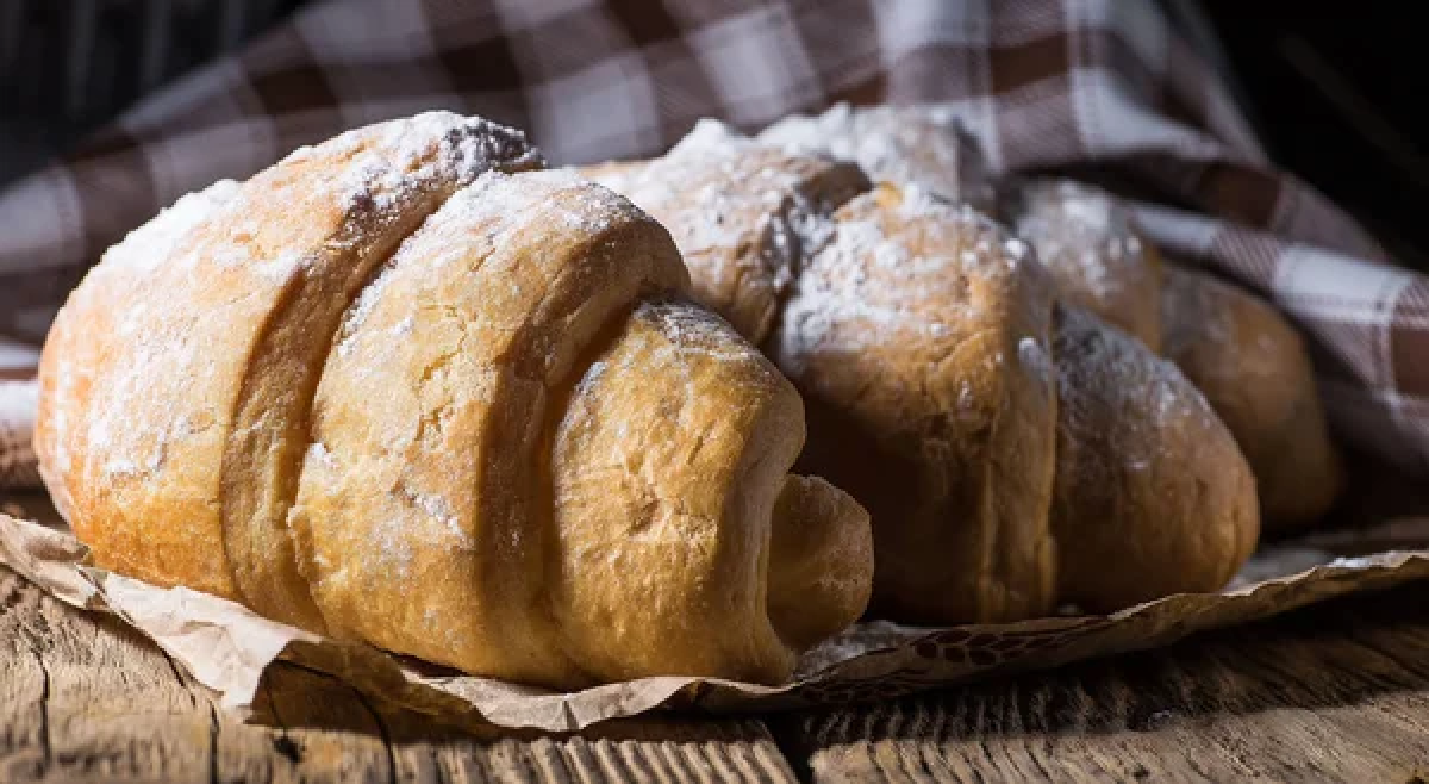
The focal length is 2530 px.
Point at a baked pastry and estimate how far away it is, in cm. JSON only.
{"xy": [444, 420], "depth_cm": 31.3}
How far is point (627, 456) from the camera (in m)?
0.313
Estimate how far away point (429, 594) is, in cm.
31.4
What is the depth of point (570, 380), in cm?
32.0
